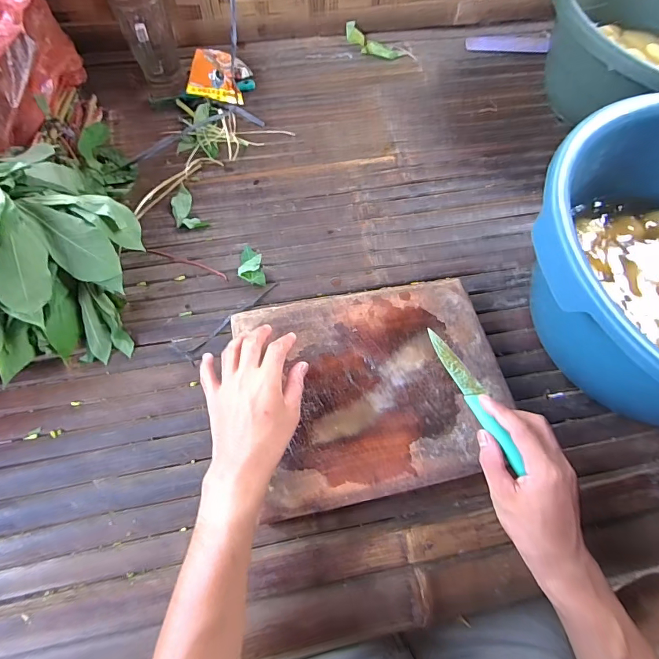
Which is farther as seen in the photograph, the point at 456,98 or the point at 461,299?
the point at 456,98

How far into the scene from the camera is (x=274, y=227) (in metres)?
0.568

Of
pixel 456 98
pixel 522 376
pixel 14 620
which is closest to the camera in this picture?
pixel 14 620

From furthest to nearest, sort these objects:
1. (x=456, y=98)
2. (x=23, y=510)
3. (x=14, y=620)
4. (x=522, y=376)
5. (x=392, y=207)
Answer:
(x=456, y=98) → (x=392, y=207) → (x=522, y=376) → (x=23, y=510) → (x=14, y=620)

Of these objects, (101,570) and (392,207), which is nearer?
(101,570)

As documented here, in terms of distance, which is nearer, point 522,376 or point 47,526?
point 47,526

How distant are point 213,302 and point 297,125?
13.29 inches

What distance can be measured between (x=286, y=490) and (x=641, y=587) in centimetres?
67.0

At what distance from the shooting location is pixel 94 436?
0.436m

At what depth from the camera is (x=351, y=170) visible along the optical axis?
60.9 cm

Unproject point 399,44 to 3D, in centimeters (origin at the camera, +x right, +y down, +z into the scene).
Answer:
(12.9, -52.1, 74.0)

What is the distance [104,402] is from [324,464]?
0.848 ft

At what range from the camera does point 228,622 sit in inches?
11.60

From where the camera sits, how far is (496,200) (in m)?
0.607

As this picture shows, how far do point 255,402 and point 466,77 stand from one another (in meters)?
0.691

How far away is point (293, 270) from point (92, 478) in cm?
32.9

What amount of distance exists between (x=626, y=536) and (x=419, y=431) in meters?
0.235

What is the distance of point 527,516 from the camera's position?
1.134 ft

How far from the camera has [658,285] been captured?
47.9cm

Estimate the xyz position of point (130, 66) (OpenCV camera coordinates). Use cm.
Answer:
(-33.6, -44.4, 68.2)

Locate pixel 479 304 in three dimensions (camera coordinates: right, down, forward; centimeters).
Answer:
(19.9, -3.3, 53.4)

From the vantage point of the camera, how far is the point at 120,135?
0.621 m

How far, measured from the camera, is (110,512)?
0.405 meters
